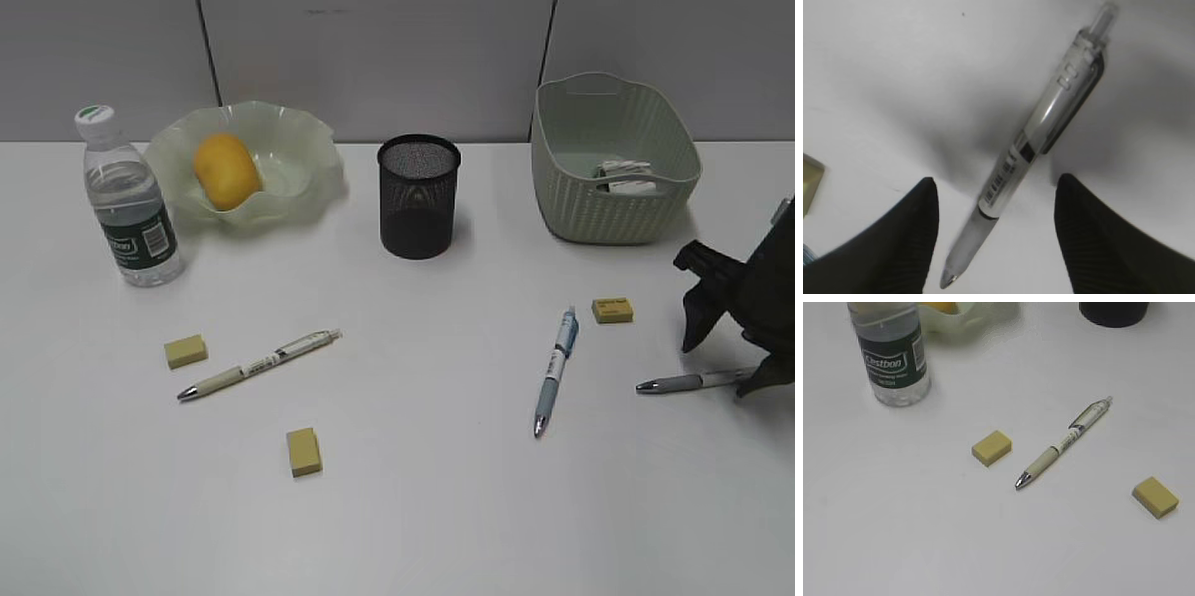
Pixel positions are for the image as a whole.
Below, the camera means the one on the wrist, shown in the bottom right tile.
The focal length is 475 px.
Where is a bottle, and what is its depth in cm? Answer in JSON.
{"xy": [892, 351], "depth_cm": 42.4}
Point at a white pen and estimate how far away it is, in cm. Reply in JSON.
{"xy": [1062, 444], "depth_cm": 44.1}
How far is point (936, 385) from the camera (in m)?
0.499
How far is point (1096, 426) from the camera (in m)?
0.462
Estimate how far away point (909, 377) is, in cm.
45.3
